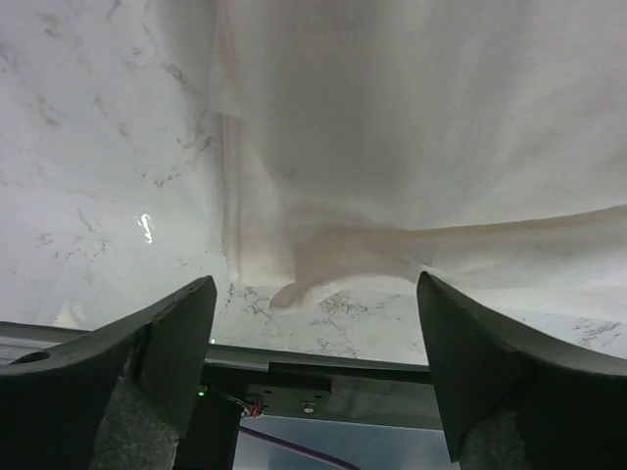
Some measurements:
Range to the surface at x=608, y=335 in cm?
23.0

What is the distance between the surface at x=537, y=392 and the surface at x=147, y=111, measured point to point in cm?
13.0

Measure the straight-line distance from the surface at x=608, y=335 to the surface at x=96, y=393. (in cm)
27.1

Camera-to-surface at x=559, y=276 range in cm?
15.8

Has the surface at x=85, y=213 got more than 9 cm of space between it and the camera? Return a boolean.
true

